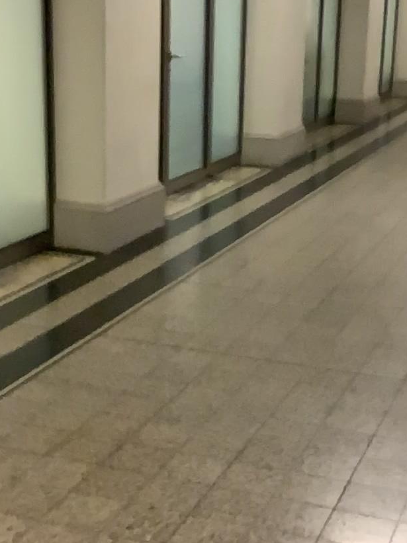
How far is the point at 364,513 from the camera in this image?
3.23 meters

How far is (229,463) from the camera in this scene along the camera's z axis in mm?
3560

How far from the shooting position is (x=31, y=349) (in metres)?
4.54

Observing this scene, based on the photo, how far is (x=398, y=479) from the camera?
346cm

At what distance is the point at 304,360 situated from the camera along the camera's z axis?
450 cm

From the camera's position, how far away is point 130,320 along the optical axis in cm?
493

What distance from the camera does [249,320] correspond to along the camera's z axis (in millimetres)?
4967

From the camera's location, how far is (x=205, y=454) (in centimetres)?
363
